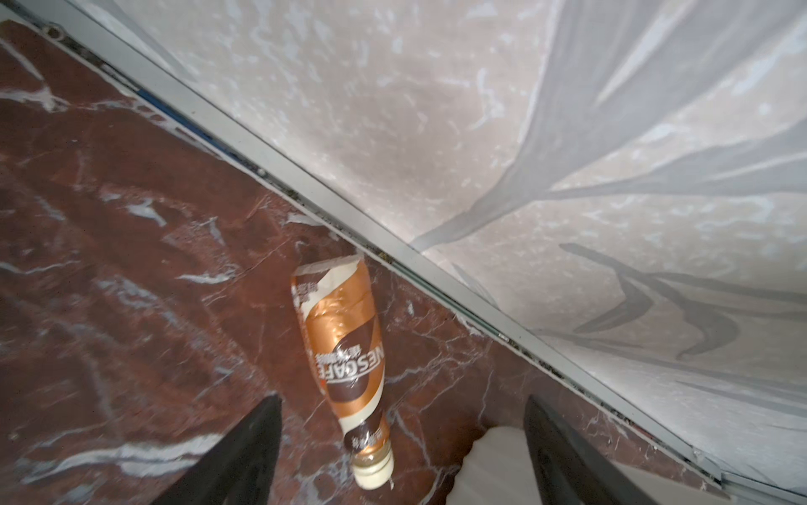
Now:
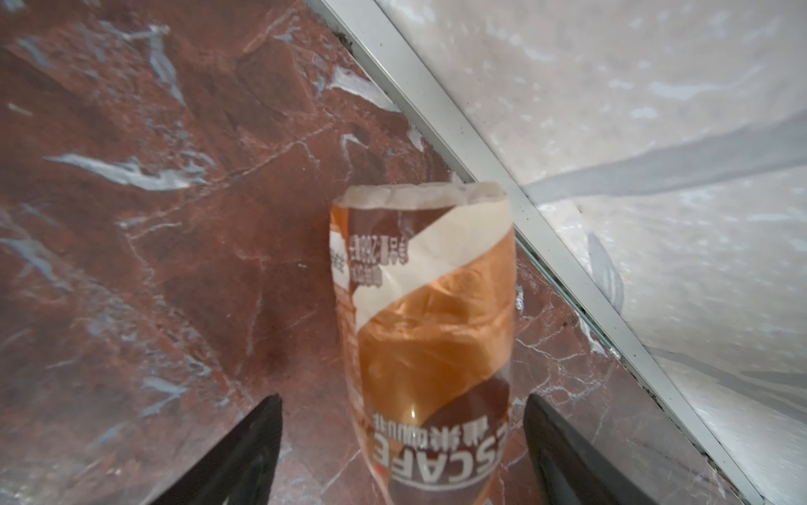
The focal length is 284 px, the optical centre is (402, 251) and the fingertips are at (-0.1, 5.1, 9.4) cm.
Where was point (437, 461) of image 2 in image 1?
[341, 366]
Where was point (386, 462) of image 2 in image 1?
[323, 375]
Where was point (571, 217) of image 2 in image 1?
[439, 256]
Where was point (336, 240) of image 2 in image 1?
[293, 288]
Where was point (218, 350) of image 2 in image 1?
[245, 351]
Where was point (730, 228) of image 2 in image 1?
[494, 250]
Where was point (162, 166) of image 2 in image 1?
[217, 272]
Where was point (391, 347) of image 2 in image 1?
[316, 323]
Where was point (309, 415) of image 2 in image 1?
[293, 381]
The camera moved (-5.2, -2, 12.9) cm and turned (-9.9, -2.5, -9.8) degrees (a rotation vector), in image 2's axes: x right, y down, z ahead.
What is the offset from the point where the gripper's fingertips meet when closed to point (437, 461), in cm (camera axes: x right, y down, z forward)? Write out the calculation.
Same point in image 1: (341, 366)
Lens distortion: small
Without the rotation = (341, 366) rotated by (9.9, 2.5, 9.8) degrees = (343, 301)
Shift in y = 301 - 461 = -160 px
Pixels from centre = 301 - 251 = 50 px
Depth = (focal length * move down - pixels from centre * move ahead) / shift = (284 * (-2) - 50 * 12.9) / (-160) = (-568 - 645) / (-160) = -1213 / (-160) = 7.6 cm
Right of the camera ~ 0.9 cm
Down from the camera ~ 5.2 cm
From the fingertips = (right, down, depth) - fingertips = (0.9, 5.2, 7.6) - (-0.1, 5.1, 9.4) = (1.0, 0.1, -1.8) cm
Between the fingers? yes
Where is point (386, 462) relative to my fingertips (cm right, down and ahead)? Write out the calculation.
Same point in image 1: (323, 375)
Lens distortion: small
Without the rotation = (323, 375) rotated by (9.9, 2.5, 9.8) degrees = (325, 306)
Shift in y = 306 - 462 = -156 px
Pixels from centre = 306 - 251 = 55 px
Depth = (focal length * move down - pixels from centre * move ahead) / shift = (284 * (-2) - 55 * 12.9) / (-156) = (-568 - 709.5) / (-156) = -1277.5 / (-156) = 8.2 cm
Right of the camera ~ -0.5 cm
Down from the camera ~ 5.7 cm
From the fingertips = (right, down, depth) - fingertips = (-0.5, 5.7, 8.2) - (-0.1, 5.1, 9.4) = (-0.4, 0.6, -1.2) cm
Between the fingers? yes
